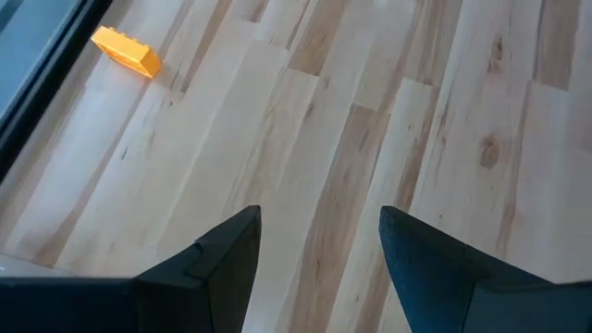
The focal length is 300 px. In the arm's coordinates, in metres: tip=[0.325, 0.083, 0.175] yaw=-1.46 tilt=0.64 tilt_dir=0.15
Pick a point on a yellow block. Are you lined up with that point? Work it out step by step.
Yellow block: pixel (125, 51)
Where the gripper would land if lowered vertically: (315, 245)
Gap right in the image ~ -0.199 m
Gap up in the image ~ 0.196 m
Image right, in the arm's axes = (cos(yaw), sin(yaw)) = (cos(-1.46), sin(-1.46)) = (0.111, -0.994)
Image up, in the arm's axes = (-sin(yaw), cos(yaw)) = (0.994, 0.111)
Move = gap right * image right + gap up * image up = -0.199 * (0.111, -0.994) + 0.196 * (0.994, 0.111) = (0.173, 0.220) m
New position = tip + move = (0.325, 0.083) + (0.173, 0.220) = (0.498, 0.303) m
Length of the move = sqrt(0.173**2 + 0.220**2) = 0.280 m
Lined up (within 0.02 m)? 0.280 >= 0.02, so no
